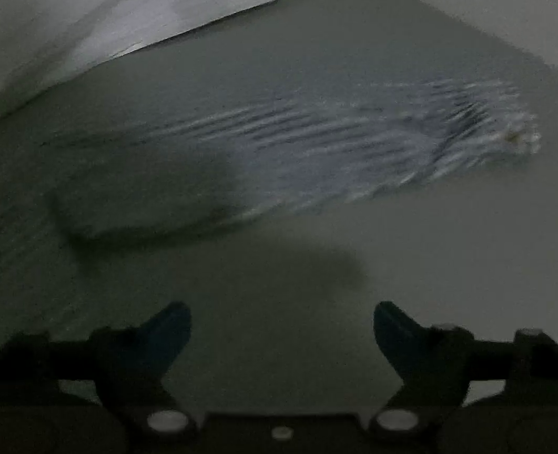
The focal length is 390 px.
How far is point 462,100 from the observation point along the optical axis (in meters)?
0.29

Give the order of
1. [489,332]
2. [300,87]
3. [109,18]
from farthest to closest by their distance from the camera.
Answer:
[109,18], [300,87], [489,332]

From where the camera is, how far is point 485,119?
278 millimetres

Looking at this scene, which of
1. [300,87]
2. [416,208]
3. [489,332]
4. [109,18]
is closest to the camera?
[489,332]

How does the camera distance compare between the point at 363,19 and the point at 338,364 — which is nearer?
the point at 338,364

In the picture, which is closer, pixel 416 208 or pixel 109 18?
pixel 416 208

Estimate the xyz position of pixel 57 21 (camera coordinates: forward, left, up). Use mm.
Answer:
(421, 309, 279)

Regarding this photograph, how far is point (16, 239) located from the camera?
0.28m

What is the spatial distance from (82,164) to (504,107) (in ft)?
1.25

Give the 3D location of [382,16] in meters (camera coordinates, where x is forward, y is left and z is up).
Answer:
(0.405, -0.123, 0.250)

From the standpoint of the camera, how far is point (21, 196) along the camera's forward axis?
316 mm

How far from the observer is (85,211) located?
28.6 cm

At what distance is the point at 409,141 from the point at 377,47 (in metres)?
0.15

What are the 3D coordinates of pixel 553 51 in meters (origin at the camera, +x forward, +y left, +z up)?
(0.293, -0.278, 0.174)

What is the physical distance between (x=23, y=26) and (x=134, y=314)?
45.3 centimetres

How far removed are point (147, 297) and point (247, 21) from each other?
0.39 metres

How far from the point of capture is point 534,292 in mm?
189

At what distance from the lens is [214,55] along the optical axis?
16.07 inches

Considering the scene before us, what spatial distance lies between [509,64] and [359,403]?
0.34m

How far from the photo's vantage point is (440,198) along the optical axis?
24.1cm

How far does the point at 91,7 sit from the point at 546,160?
0.56 meters

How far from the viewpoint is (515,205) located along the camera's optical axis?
22.7 cm

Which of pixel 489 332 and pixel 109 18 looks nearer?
pixel 489 332
